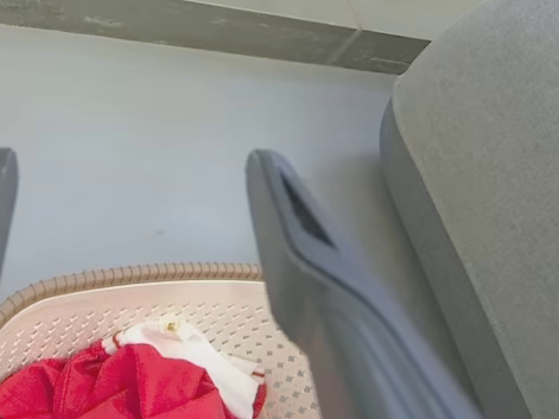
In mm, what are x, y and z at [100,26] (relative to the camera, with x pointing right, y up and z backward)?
(-198, 209, -624)

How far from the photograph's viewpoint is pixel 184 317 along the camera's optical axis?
1.473ft

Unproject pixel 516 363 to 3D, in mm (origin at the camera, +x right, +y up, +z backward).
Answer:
(183, -121, -550)

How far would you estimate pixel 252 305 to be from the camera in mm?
454

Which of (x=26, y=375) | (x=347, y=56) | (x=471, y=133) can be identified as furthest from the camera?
(x=347, y=56)

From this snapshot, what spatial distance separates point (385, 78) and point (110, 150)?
453mm

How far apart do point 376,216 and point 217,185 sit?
19.7 cm

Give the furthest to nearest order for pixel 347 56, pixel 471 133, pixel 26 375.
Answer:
pixel 347 56, pixel 471 133, pixel 26 375

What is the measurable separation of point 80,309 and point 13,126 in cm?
24.0

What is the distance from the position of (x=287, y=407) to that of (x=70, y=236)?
0.227 metres

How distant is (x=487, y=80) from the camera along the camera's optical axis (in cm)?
56.8

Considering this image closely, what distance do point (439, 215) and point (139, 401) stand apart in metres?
0.335

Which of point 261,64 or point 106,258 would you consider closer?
point 106,258

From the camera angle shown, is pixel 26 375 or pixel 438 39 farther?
pixel 438 39

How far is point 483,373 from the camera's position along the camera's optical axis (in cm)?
58.8

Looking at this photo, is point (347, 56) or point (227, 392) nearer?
point (227, 392)

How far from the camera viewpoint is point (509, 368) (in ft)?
1.824

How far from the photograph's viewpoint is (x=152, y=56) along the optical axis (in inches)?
26.15

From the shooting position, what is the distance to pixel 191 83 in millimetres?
676

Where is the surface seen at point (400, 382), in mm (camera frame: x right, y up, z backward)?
(13, -19, -73)

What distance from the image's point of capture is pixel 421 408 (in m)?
0.070

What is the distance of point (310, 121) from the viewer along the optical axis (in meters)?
0.748

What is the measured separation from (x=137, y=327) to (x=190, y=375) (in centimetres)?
5.2
